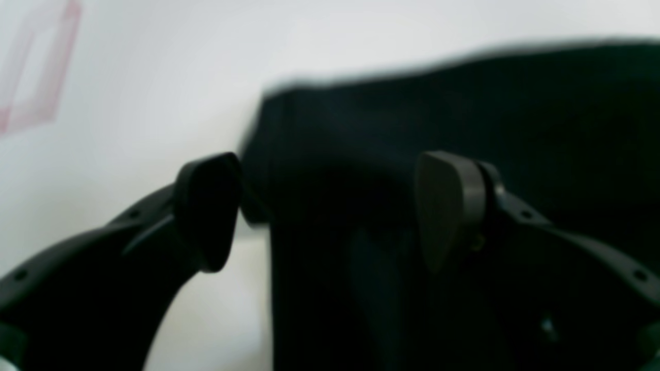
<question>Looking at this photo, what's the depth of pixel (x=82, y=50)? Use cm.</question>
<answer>26.6 cm.</answer>
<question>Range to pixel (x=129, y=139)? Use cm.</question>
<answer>22.3 cm.</answer>
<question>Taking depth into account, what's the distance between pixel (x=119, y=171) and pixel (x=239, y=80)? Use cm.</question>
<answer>11.7 cm.</answer>
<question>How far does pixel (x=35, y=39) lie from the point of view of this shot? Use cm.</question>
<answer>28.3 cm.</answer>
